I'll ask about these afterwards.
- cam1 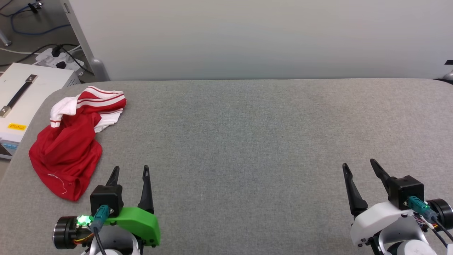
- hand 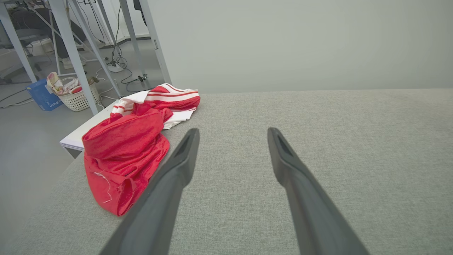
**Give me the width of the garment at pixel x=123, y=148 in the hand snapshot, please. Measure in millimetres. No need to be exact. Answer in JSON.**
{"result_mm": 108}

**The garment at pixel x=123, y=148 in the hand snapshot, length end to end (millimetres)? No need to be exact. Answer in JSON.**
{"result_mm": 238}

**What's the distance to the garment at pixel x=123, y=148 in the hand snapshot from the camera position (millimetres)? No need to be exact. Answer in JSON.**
{"result_mm": 260}

